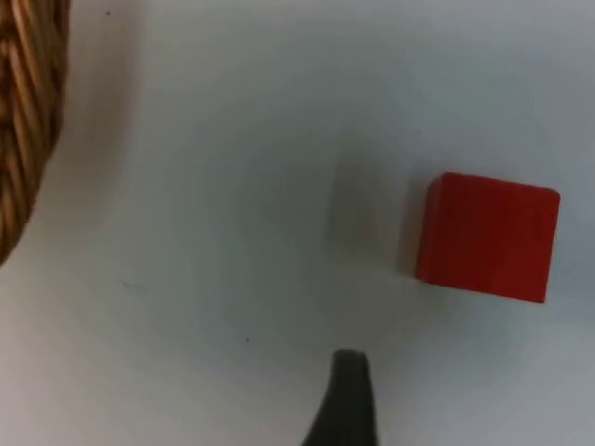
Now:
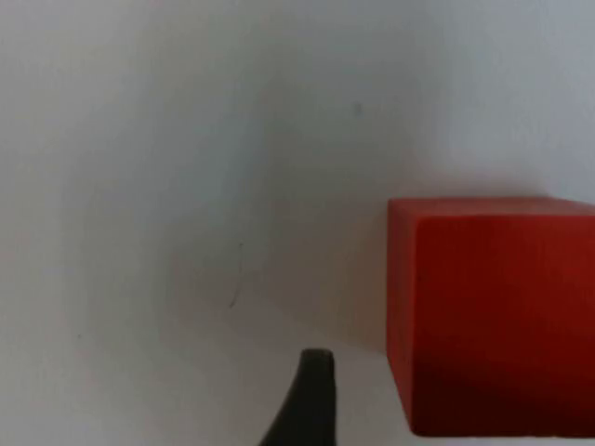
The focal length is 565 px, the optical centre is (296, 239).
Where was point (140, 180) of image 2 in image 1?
[284, 150]
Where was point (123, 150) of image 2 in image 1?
[278, 131]
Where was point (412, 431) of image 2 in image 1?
[424, 281]
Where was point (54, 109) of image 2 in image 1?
[244, 102]
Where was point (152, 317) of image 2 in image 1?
[274, 230]
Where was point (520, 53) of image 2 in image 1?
[516, 113]
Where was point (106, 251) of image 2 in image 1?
[255, 187]
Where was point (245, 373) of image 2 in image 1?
[324, 273]
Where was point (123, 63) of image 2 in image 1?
[288, 83]
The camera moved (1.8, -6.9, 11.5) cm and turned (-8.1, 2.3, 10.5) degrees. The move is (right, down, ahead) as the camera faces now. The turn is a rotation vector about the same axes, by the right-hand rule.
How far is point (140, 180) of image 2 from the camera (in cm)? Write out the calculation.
Same point in image 1: (284, 150)
Lens distortion: small
Corrected for the turn = (284, 150) rotated by (8.1, -2.3, -10.5) degrees = (237, 72)
Parallax in y = 72 - 180 = -108 px
Pixels from centre = 72 - 239 = -167 px
Depth = (focal length * move down - pixels from centre * move ahead) / parallax = (565 * (-6.9) - (-167) * 11.5) / (-108) = (-3898.5 - (-1920.5)) / (-108) = -1978 / (-108) = 18.3 cm
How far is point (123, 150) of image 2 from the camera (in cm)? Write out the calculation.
Same point in image 1: (278, 131)
Lens distortion: small
Corrected for the turn = (278, 131) rotated by (8.1, -2.3, -10.5) degrees = (227, 53)
Parallax in x = 227 - 123 = 104 px
Pixels from centre = 227 - 296 = -69 px
Depth = (focal length * move right - pixels from centre * move ahead) / parallax = (565 * 1.8 - (-69) * 11.5) / 104 = (1017 - (-793.5)) / 104 = 1810.5 / 104 = 17.4 cm
